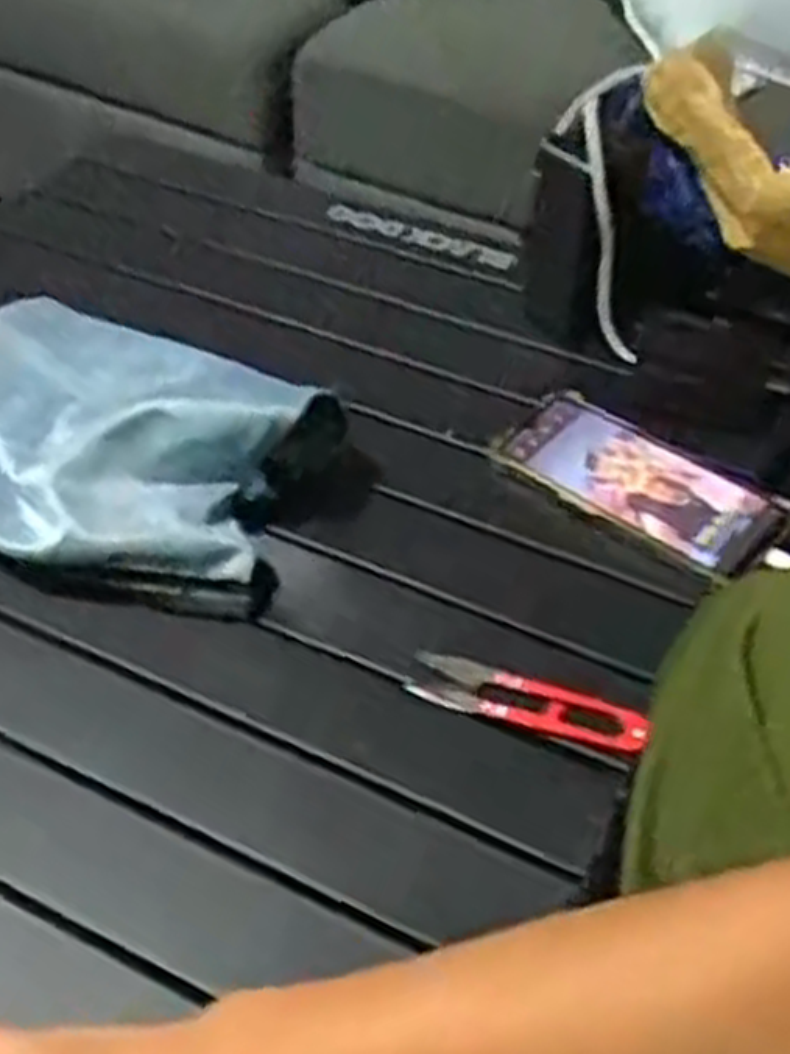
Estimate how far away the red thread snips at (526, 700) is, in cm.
60.3
